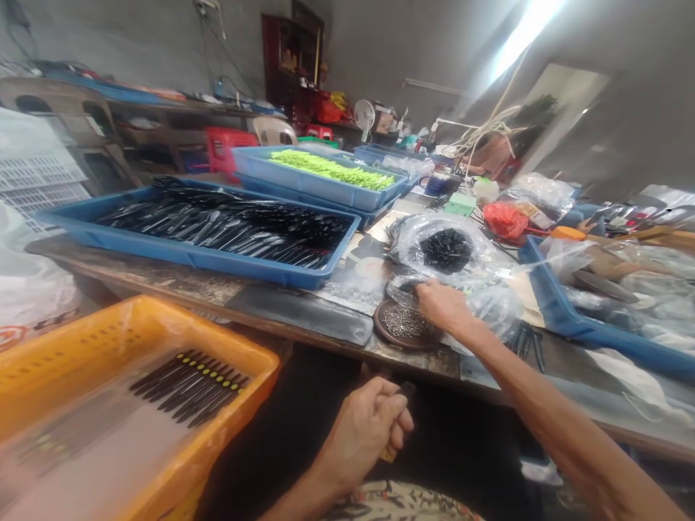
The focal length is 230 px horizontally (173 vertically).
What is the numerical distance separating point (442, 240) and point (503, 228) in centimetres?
53.2

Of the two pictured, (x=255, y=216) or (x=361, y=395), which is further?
(x=255, y=216)

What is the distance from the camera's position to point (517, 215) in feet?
2.79

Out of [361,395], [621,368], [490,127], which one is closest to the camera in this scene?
[361,395]

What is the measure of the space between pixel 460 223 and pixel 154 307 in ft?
2.20

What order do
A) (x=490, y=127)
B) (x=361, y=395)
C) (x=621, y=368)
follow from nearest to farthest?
1. (x=361, y=395)
2. (x=621, y=368)
3. (x=490, y=127)

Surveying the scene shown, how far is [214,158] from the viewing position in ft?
7.38

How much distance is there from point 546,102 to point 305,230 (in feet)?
21.38

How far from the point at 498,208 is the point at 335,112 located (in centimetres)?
410.4

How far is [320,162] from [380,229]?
1.126 feet

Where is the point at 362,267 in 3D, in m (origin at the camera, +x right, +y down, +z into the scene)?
(0.035, 0.019, 0.499)

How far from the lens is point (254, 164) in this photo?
0.61 m

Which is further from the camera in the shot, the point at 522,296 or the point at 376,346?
the point at 522,296

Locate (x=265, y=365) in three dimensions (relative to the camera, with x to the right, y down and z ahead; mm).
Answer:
(-146, 254, 436)

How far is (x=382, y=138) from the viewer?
390.5 cm

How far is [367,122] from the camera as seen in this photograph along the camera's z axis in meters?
3.21

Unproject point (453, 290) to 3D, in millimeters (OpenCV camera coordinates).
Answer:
(162, 61, 330)

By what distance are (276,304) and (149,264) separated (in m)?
0.24

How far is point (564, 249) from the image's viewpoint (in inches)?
16.95

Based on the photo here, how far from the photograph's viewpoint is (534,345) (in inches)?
14.30

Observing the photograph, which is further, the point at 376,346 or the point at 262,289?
the point at 262,289

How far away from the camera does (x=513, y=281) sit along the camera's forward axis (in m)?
0.47

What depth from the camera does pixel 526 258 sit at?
1.996 feet
